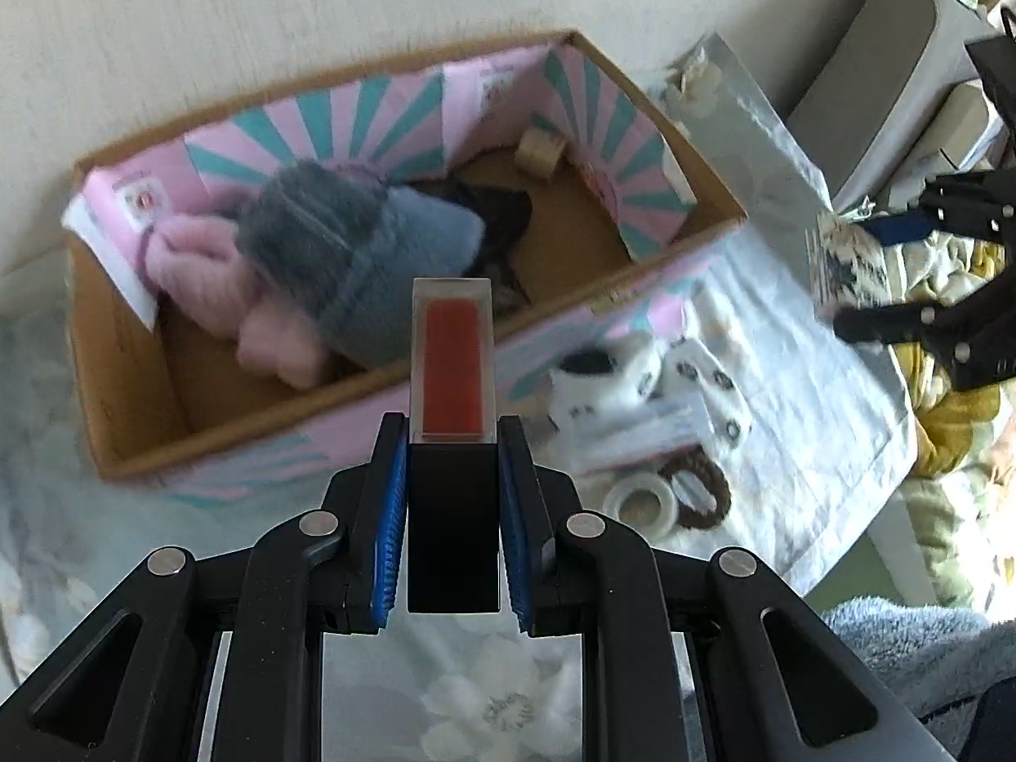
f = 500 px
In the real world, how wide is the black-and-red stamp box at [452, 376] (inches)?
0.7 in.

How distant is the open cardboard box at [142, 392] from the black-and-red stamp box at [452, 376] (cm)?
18.1 cm.

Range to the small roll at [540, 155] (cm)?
32.1 cm.

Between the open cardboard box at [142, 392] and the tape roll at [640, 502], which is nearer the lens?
The open cardboard box.

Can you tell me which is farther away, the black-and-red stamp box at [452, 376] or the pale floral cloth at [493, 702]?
The pale floral cloth.

